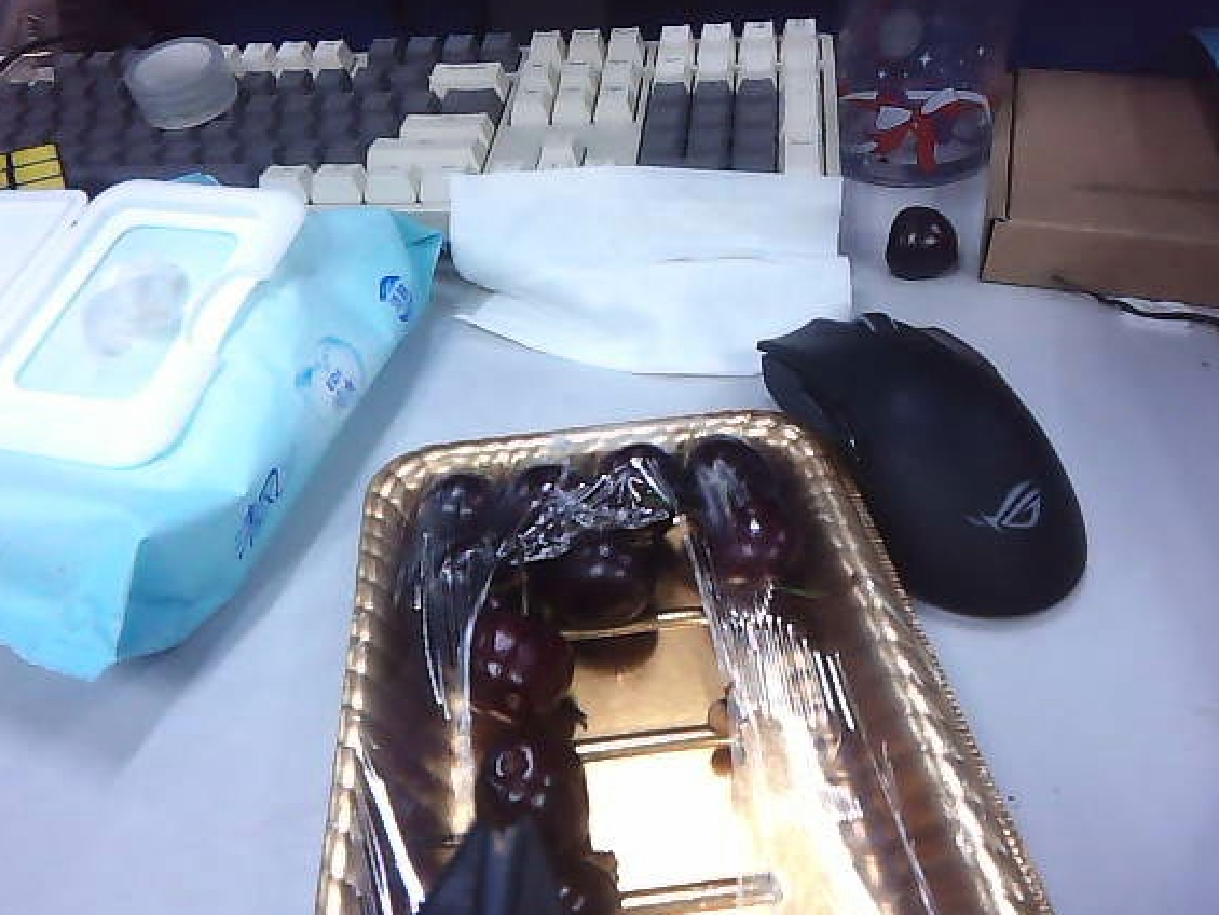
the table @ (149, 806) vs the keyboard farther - The keyboard.
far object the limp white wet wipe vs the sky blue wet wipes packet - The limp white wet wipe.
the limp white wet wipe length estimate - 15 cm.
